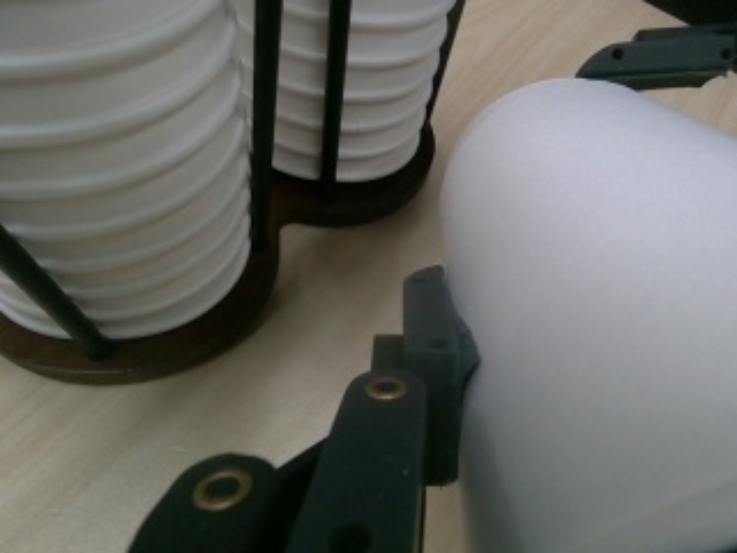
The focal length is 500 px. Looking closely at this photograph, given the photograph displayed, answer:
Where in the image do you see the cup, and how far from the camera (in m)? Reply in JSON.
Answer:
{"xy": [666, 335], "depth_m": 0.055}

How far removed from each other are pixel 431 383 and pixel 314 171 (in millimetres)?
142

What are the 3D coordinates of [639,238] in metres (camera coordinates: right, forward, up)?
(0.037, 0.066, 0.005)

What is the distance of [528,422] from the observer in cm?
6.6

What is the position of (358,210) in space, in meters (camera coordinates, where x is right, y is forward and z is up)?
(-0.004, 0.216, 0.028)

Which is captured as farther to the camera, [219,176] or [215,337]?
[215,337]

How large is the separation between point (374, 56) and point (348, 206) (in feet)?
0.22

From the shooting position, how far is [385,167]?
21.3cm

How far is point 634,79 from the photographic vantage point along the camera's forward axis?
0.495 feet

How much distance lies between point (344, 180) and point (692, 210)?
0.523 feet

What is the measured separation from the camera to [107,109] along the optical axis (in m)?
0.10

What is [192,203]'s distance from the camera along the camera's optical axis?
13.7 centimetres

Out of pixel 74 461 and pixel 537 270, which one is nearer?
pixel 537 270

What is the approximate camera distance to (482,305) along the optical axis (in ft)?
0.28

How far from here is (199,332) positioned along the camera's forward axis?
0.17 metres

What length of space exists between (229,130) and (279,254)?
7.2cm

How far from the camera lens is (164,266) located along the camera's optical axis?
14.5cm

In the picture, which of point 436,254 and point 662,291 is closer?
point 662,291
